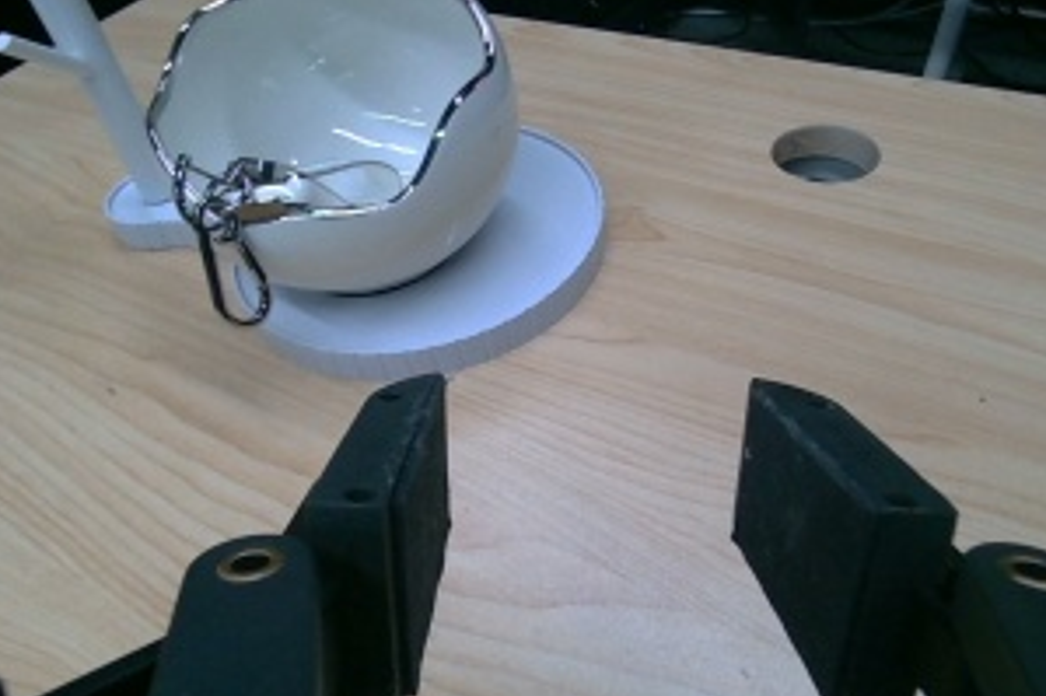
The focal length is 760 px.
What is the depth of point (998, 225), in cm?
31.6
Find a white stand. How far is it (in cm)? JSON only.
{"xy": [141, 211], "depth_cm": 37.5}
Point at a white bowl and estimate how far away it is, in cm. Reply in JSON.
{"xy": [330, 103], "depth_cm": 33.3}
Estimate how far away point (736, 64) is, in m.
0.427
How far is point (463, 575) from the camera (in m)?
0.241
